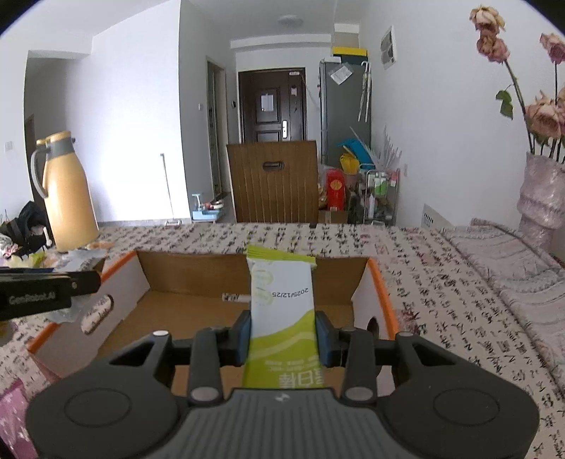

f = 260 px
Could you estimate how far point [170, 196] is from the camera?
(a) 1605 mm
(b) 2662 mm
b

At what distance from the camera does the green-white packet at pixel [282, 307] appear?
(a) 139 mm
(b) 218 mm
a

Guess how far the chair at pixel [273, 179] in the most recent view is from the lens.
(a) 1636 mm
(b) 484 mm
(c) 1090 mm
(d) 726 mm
c

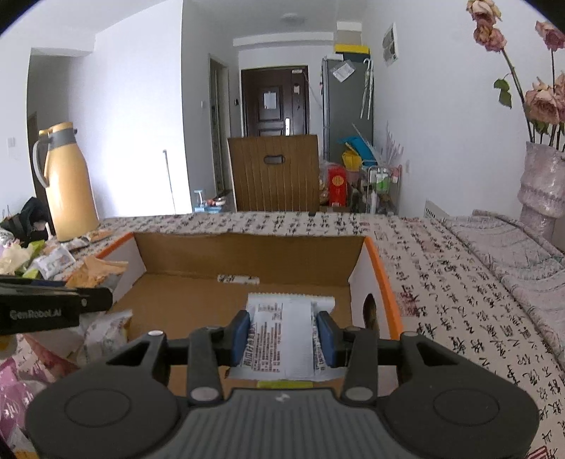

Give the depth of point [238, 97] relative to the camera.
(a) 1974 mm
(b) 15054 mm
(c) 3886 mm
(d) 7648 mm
c

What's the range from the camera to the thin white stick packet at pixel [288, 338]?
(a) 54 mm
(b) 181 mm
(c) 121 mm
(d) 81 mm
c

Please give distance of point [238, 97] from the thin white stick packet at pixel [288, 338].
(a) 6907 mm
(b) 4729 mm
b

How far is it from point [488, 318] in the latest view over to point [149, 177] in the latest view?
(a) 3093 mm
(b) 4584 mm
a

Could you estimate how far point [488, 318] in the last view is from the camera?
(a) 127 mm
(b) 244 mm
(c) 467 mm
b

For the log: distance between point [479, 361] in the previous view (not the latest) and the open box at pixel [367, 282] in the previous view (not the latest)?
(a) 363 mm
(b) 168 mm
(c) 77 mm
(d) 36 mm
b

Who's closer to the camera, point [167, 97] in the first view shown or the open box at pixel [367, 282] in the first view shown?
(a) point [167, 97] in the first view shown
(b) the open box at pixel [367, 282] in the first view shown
b

